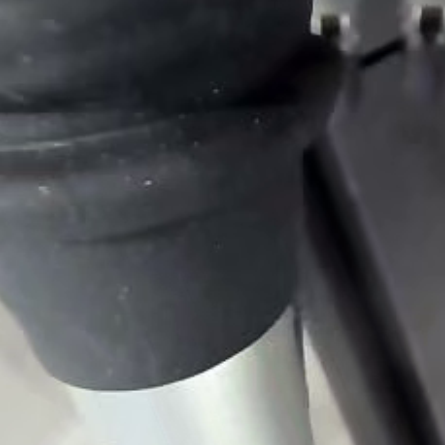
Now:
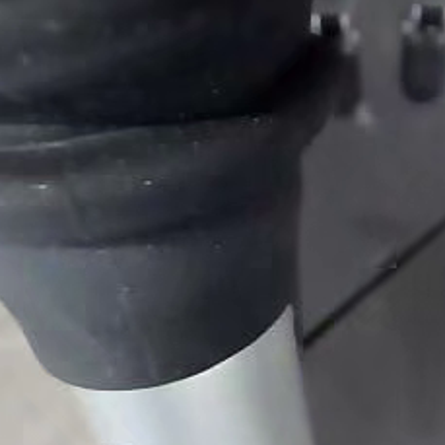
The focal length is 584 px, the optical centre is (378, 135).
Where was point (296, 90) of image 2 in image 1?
on the gripper
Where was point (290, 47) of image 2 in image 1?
on the gripper
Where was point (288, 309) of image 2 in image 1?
on the gripper
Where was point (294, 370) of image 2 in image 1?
on the gripper
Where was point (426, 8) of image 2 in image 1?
on the gripper
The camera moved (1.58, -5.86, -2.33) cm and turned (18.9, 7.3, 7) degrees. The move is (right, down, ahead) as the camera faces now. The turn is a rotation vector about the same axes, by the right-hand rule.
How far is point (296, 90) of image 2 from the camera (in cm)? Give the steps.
Same point in image 1: it moves with the camera, so can't triangulate
Depth ~ 6.3 cm
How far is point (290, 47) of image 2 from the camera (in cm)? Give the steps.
Same point in image 1: it moves with the camera, so can't triangulate
Depth ~ 6.0 cm
